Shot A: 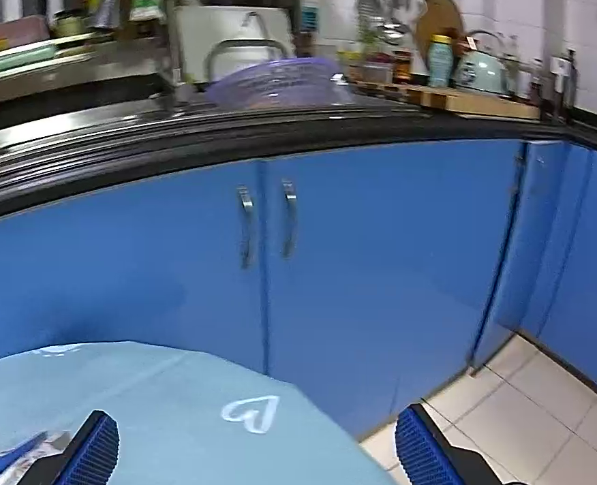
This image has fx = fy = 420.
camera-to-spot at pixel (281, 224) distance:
56.6 cm
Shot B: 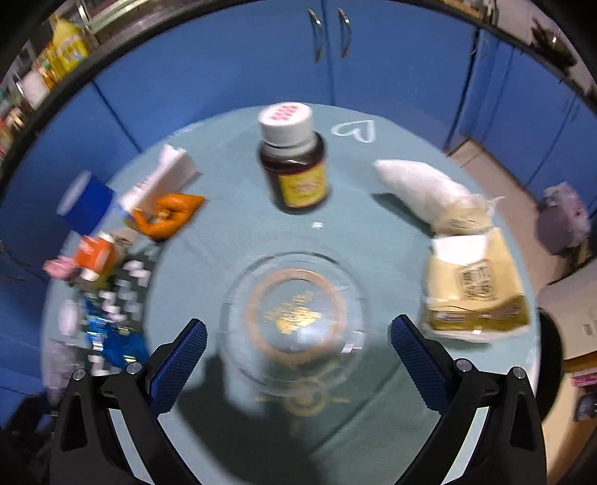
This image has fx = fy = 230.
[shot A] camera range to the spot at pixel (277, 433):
31.5 cm
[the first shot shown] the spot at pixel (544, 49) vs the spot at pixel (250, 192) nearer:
the spot at pixel (250, 192)
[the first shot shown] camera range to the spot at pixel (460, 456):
8.4 cm
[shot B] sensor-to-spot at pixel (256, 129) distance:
22.6 cm
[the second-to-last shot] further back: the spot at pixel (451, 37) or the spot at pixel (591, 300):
the spot at pixel (451, 37)
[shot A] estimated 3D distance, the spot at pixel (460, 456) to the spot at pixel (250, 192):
45.9 cm
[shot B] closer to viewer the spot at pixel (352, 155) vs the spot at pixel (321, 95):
the spot at pixel (352, 155)
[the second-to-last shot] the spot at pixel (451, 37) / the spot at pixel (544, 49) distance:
38.8 cm
